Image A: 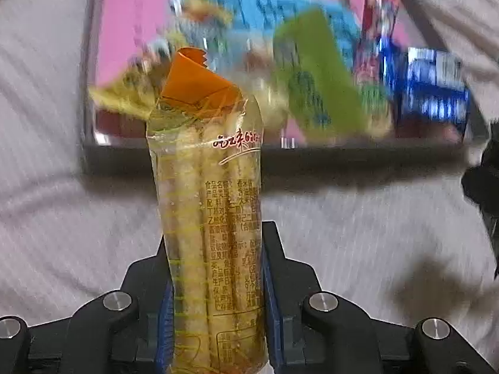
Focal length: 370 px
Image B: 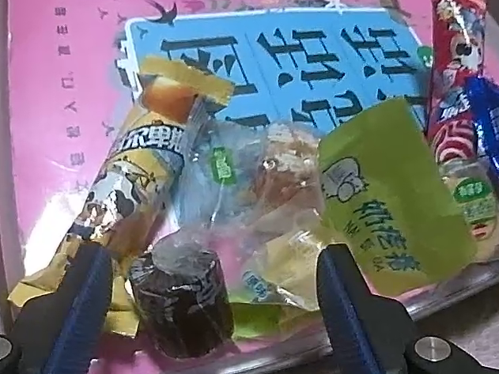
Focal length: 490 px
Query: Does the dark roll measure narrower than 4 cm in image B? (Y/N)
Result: Y
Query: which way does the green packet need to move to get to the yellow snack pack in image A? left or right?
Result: left
